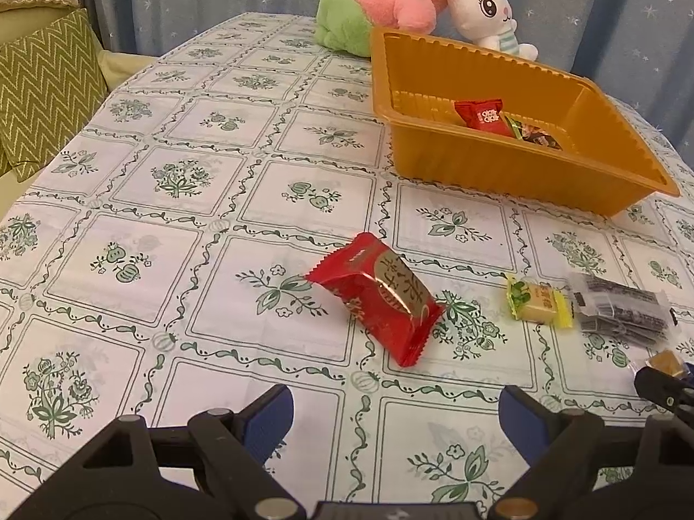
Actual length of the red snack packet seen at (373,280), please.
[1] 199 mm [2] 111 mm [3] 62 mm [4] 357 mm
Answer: 3
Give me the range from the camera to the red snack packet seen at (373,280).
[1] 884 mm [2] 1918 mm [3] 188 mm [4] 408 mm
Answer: 3
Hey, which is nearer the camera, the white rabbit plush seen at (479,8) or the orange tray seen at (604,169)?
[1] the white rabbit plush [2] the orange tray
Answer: 2
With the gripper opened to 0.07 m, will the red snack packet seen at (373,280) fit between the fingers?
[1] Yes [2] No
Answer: 1
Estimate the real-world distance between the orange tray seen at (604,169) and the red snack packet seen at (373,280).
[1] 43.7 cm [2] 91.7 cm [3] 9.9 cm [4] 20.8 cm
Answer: 4
